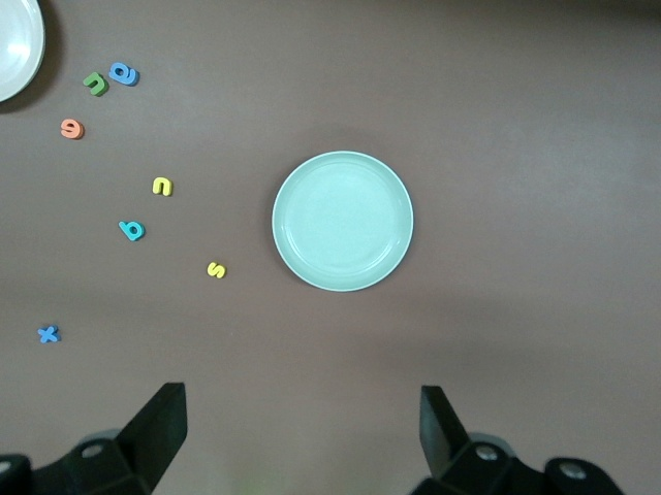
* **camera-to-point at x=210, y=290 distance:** 59.7 centimetres
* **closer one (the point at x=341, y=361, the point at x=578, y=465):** The point at x=578, y=465
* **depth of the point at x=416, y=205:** 58.6 centimetres
